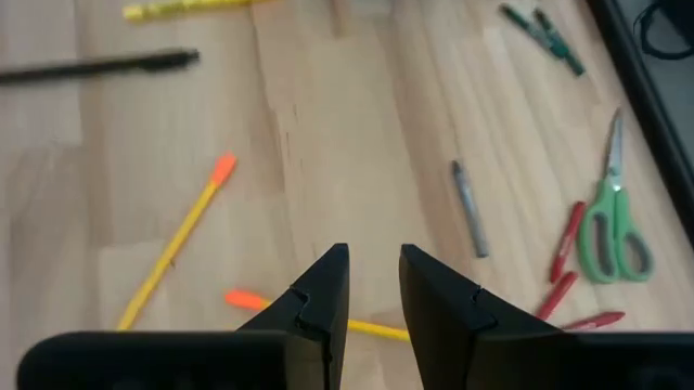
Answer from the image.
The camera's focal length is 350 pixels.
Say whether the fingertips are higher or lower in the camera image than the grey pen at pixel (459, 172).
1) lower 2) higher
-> 1
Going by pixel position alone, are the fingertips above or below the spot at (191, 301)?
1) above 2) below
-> 1
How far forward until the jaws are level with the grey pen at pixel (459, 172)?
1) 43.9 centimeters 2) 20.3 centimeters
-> 2
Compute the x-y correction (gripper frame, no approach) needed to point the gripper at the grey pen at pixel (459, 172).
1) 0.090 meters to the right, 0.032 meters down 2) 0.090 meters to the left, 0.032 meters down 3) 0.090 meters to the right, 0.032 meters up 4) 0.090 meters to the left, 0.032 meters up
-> 1
